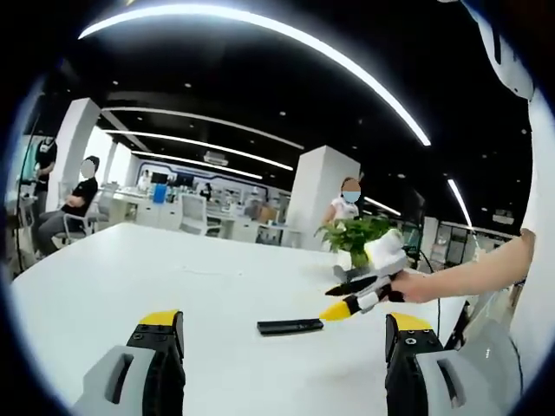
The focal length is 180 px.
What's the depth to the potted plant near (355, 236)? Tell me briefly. 2.5 feet, roughly.
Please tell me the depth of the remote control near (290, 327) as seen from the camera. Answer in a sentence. The camera is 1.1 feet from the remote control near (290, 327).
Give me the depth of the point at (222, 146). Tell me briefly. Close to 14.5 feet.
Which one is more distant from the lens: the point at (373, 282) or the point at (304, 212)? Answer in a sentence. The point at (304, 212) is farther.
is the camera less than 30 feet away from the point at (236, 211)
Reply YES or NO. YES
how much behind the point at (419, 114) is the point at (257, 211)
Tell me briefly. 6.2 feet farther.
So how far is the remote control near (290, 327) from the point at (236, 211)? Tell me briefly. Around 10.6 feet, point to point.
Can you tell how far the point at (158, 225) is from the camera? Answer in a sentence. Its depth is about 6.9 feet.
